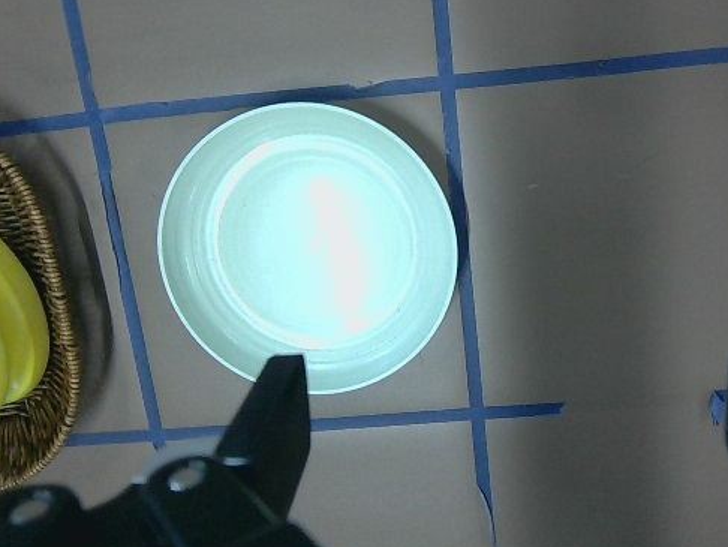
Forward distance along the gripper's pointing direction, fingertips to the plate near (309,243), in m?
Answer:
about 0.306 m
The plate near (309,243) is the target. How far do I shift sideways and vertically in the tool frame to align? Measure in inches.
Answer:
4.9 in left, 2.1 in down
